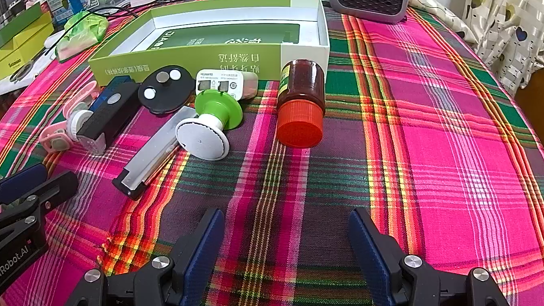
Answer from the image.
(1) The green box at <286, 28> or the black disc at <168, 88>: which one is farther away from the camera?
Solution: the green box
(2) open gripper how much for the red lid at <300, 119>?
Solution: 2.5 centimeters
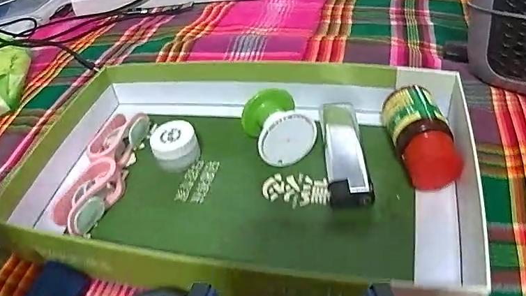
(3) open gripper how much for the white jar at <175, 146>?
Solution: 2.7 centimeters
